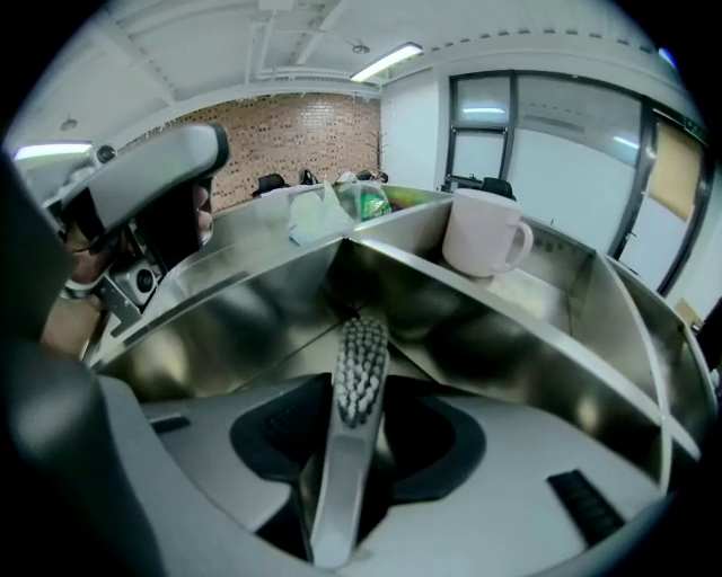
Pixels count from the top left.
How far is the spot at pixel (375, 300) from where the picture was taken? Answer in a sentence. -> Its depth is about 12.7 centimetres.
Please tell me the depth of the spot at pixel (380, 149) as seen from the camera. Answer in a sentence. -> It's roughly 286.3 centimetres from the lens.
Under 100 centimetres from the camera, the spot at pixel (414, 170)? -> No
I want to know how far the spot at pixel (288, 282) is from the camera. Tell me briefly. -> About 10.5 centimetres.
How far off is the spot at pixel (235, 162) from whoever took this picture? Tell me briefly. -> Somewhere near 193.9 centimetres.
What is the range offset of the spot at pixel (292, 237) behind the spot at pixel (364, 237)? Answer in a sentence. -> Depth difference is 21.8 centimetres.
